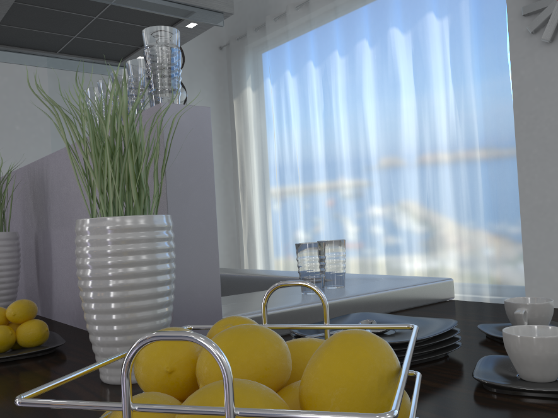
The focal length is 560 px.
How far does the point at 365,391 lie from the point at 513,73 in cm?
362

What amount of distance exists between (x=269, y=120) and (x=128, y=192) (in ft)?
15.8

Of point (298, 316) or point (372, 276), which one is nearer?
point (298, 316)

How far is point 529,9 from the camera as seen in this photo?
3.34 m

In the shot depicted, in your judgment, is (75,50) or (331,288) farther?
(75,50)

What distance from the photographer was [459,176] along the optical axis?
3.87m

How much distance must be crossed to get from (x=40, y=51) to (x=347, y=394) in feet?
9.85

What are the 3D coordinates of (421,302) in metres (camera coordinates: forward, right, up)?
(1.38, 0.35, -0.23)

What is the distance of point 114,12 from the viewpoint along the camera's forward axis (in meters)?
2.43

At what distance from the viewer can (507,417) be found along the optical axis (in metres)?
0.60

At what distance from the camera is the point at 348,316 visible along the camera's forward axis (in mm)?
1020

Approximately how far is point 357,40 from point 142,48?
2265 millimetres

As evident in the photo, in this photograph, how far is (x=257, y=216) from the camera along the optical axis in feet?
19.0

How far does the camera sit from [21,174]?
5.65 feet

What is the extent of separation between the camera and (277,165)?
539 cm

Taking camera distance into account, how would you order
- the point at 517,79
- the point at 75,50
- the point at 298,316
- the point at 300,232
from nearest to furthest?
the point at 298,316 < the point at 75,50 < the point at 517,79 < the point at 300,232

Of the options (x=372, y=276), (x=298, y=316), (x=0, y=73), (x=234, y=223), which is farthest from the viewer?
(x=234, y=223)

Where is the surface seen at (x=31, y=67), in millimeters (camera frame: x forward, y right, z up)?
(4106, -1817, 1040)

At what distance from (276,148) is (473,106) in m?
2.07

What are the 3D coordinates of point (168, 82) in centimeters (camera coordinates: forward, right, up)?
(104, -21, 24)

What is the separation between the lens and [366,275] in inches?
65.7

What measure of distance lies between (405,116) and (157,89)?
346 centimetres

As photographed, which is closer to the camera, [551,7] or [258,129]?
[551,7]
